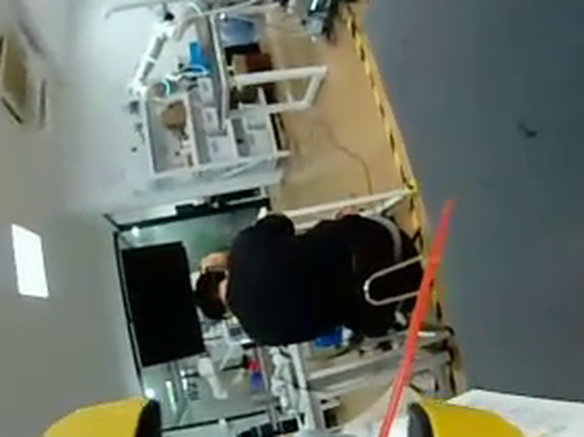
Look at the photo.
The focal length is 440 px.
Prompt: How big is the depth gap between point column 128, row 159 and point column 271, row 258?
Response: 3.23 m

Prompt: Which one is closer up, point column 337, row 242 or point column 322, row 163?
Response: point column 337, row 242

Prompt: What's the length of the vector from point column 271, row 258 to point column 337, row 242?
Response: 0.22 m

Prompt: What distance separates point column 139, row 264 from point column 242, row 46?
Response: 3.73 m

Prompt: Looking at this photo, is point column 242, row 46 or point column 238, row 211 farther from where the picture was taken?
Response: point column 238, row 211

